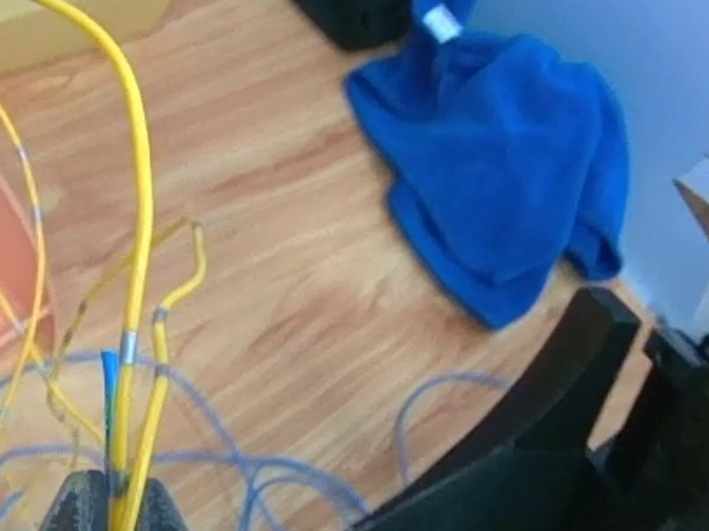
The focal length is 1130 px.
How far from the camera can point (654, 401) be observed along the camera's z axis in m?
0.333

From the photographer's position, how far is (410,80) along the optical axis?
793mm

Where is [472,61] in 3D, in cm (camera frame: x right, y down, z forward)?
(7.4, -13.6, 81.3)

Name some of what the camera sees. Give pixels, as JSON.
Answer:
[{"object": "blue strand", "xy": [112, 394]}, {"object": "yellow cable", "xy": [141, 171]}]

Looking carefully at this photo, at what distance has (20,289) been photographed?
0.568m

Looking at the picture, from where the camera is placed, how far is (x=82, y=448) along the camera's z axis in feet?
1.841

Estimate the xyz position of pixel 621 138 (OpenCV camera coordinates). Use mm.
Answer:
(172, -83, 820)

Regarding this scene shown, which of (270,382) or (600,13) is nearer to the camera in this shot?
(270,382)

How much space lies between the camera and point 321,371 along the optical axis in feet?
2.183

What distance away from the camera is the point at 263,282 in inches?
26.55

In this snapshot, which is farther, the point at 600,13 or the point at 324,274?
the point at 600,13

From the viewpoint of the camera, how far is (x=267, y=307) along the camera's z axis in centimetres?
66.7

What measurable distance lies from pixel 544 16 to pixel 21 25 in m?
0.405

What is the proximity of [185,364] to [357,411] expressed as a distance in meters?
0.109

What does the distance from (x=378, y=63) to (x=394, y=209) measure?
0.114 meters

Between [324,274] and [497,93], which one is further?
[497,93]

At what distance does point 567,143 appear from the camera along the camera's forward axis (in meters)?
0.771

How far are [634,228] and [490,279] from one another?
0.169 metres
